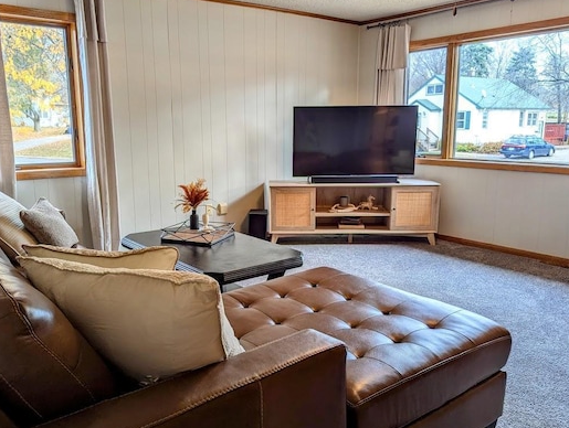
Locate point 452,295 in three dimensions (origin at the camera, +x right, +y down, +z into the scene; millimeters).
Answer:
(1196, 580, 3499)

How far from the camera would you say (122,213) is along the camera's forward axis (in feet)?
13.8

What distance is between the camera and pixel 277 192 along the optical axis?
4.89 m

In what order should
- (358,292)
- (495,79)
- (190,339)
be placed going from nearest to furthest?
1. (190,339)
2. (358,292)
3. (495,79)

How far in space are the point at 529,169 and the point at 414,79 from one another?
64.6 inches

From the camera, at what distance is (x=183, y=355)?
103cm

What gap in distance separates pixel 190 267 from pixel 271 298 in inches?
24.4

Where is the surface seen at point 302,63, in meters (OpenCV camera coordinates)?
(0.19, -1.65, 5.30)

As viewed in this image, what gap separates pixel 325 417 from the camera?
1.20 m

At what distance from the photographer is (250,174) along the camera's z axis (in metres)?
5.10

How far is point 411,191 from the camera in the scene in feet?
16.1

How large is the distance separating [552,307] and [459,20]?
299cm

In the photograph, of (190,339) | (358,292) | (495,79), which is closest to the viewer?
(190,339)

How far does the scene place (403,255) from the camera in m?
4.56

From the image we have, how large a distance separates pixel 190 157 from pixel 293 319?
3.03 m

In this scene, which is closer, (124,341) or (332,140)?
(124,341)

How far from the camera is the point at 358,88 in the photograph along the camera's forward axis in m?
5.85

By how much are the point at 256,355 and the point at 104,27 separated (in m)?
3.48

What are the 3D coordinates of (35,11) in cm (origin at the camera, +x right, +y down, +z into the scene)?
(-188, -153, 356)

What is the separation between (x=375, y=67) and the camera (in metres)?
5.60

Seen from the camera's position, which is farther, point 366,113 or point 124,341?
point 366,113

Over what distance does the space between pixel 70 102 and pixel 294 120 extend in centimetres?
218
